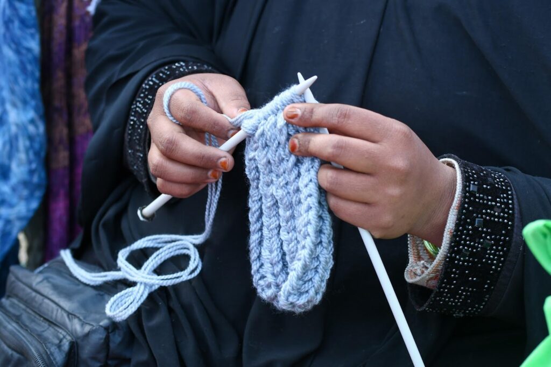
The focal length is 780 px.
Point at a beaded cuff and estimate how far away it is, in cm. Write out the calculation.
Pixel: (474, 245)
Endpoints: (451, 314), (497, 172)
Apparent size = √((497 - 451)² + (314 - 172)²) = 149 px
Physical size ≈ 10.7 cm
Distance = focal length · physical size / apparent size = 780 · 10.7 / 149 = 56.0 cm
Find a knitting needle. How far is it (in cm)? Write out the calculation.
Pixel: (225, 146)
Endpoints: (139, 218), (315, 75)
Apparent size = √((315 - 139)² + (218 - 75)²) = 227 px
Physical size ≈ 17.0 cm
Distance = focal length · physical size / apparent size = 780 · 17.0 / 227 = 58.4 cm
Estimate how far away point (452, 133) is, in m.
0.619
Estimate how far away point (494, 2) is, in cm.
60.8
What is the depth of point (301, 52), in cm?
66.6
